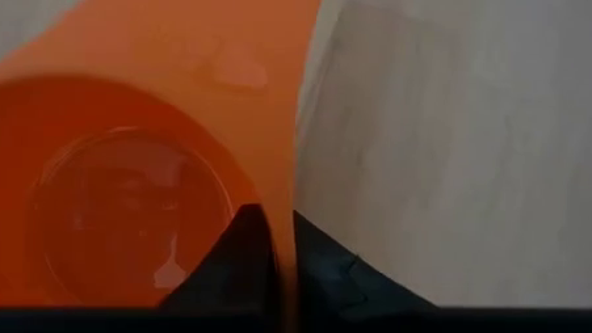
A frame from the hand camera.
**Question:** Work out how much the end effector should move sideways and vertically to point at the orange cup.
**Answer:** left: 6.6 cm and up: 0.0 cm

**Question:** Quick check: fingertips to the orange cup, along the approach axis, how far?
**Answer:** 2.2 cm

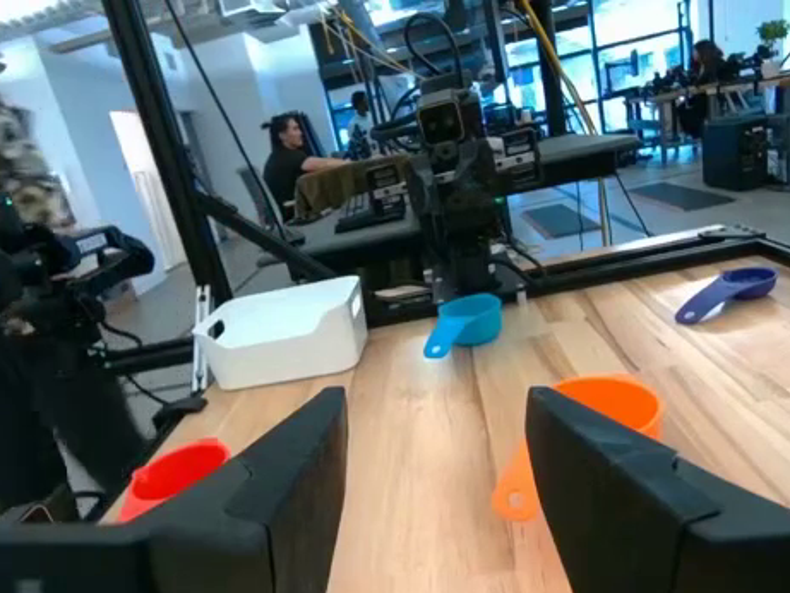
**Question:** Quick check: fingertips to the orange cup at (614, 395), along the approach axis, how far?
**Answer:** 24.7 cm

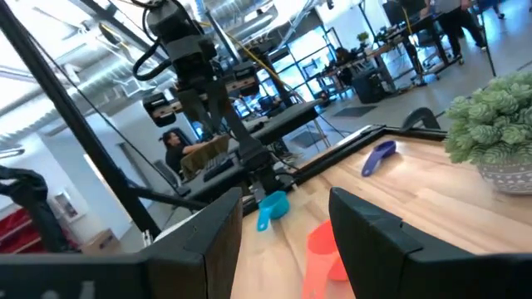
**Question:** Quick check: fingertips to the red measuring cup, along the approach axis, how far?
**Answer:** 16.2 cm

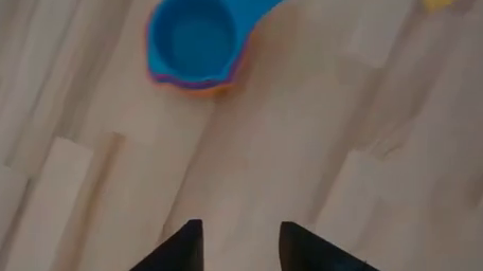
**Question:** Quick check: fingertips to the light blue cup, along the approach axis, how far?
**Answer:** 21.3 cm

